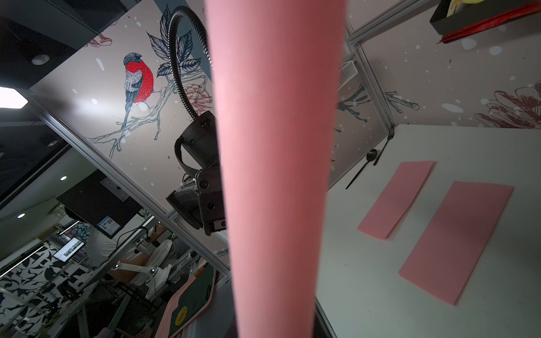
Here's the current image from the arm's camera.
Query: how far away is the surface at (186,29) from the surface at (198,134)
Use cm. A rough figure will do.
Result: Around 64 centimetres, point to point.
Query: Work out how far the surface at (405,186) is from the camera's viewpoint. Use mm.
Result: I'd say 612 millimetres.
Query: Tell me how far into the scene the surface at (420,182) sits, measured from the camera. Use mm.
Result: Somewhere near 588 millimetres.
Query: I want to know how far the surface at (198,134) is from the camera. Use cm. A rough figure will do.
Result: Close to 24 centimetres.
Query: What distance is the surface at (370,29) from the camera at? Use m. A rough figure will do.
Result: Depth: 0.69 metres.
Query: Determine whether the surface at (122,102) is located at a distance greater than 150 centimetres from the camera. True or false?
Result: False
